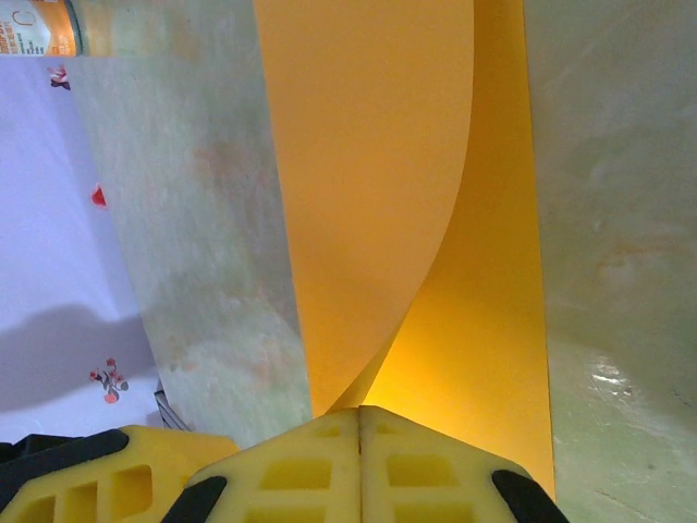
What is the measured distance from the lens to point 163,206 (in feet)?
1.104

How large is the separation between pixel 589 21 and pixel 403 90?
0.045 metres

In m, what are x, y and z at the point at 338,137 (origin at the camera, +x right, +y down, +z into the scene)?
(-0.004, -0.040, 0.136)

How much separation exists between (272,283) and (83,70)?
0.398 m

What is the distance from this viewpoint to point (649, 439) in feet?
0.289

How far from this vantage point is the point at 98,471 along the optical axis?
0.330 feet

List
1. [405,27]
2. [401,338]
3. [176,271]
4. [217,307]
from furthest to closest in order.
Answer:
[176,271], [217,307], [401,338], [405,27]

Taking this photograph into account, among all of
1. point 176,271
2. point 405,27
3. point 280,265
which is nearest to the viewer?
point 405,27

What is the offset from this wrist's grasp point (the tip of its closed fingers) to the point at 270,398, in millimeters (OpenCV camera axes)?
(-52, 48, 169)

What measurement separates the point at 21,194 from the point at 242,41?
1.889 ft

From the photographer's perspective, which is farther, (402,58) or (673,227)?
(402,58)

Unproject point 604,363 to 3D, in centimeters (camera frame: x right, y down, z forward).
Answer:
(5.5, 2.2, 9.1)

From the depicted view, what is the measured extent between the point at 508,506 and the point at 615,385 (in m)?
0.051

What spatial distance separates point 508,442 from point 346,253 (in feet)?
0.254

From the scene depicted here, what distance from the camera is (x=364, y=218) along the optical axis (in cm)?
13.6

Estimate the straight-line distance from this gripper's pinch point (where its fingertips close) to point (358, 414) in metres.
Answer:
0.010

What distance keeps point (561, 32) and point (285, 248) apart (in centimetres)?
13.8

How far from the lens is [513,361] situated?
0.110 metres

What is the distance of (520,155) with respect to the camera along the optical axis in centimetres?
9.4

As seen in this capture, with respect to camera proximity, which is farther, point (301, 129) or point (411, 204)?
point (301, 129)

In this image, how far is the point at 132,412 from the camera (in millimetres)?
665

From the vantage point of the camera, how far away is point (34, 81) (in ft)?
1.923

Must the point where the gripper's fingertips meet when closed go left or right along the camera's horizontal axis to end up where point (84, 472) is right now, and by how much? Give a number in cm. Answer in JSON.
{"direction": "left", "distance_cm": 6.6}

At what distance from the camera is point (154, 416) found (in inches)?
26.96

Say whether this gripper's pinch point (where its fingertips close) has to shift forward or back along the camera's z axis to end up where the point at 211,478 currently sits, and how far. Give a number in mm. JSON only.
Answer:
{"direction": "back", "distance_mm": 30}

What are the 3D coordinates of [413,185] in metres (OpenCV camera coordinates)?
(0.017, -0.021, 0.116)

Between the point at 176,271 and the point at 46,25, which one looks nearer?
the point at 176,271
